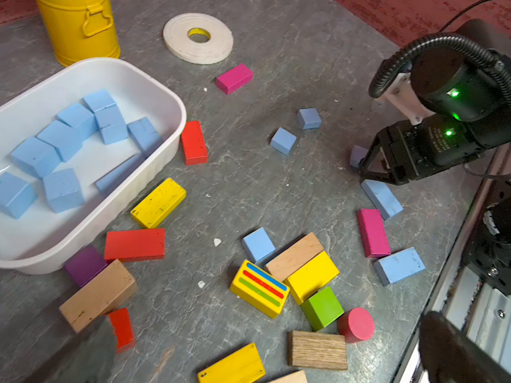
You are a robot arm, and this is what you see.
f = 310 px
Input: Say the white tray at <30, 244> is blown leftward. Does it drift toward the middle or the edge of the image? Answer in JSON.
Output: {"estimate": "the edge"}
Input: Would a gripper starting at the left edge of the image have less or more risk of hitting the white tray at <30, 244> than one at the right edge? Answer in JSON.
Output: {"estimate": "more"}
